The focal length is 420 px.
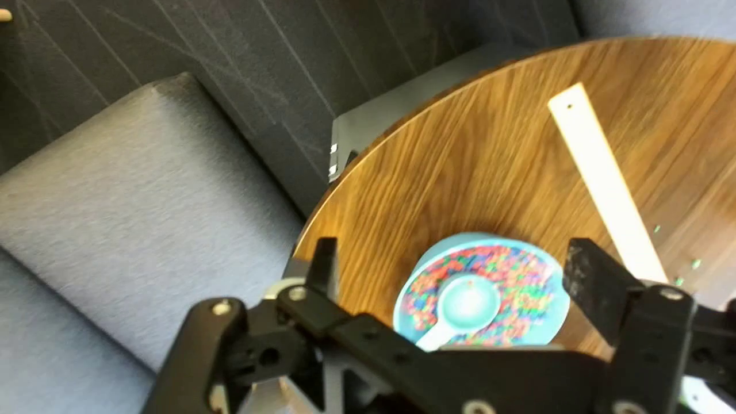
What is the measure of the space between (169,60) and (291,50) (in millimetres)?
387

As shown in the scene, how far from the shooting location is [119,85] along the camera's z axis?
1.374 metres

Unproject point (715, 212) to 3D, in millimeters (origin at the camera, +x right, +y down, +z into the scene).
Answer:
(380, 4, 465)

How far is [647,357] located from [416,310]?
0.367 m

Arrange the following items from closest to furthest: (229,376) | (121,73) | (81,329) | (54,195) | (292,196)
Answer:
(229,376), (54,195), (81,329), (121,73), (292,196)

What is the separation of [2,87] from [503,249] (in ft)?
5.454

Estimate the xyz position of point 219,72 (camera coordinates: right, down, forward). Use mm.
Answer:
(-492, -445, 1380)

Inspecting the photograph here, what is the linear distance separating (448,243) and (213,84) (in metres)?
1.221

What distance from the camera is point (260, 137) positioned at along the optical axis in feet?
4.894

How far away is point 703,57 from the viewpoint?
38.6 centimetres

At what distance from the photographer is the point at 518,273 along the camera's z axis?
0.421 m

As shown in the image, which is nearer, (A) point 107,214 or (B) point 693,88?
(B) point 693,88

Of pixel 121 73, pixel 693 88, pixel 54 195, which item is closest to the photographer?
pixel 693 88

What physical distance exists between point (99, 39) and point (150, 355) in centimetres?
100.0

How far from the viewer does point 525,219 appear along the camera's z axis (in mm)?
452

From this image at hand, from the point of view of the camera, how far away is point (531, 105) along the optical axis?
0.392 metres

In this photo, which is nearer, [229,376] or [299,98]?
[229,376]

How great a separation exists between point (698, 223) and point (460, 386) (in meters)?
0.529

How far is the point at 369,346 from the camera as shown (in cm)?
8.7

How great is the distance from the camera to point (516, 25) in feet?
4.637

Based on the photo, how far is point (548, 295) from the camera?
42.8 cm

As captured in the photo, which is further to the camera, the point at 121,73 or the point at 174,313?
the point at 121,73

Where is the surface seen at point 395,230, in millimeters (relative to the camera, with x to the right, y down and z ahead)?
(26, 23, 447)
